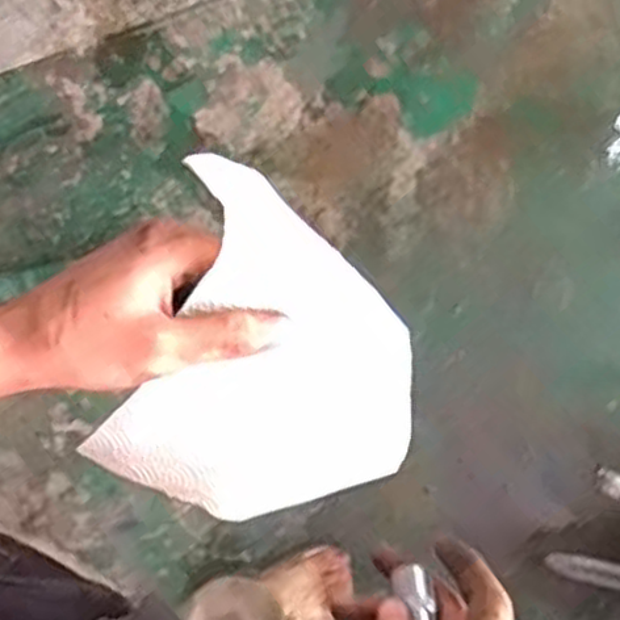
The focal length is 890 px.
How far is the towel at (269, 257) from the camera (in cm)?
41.0
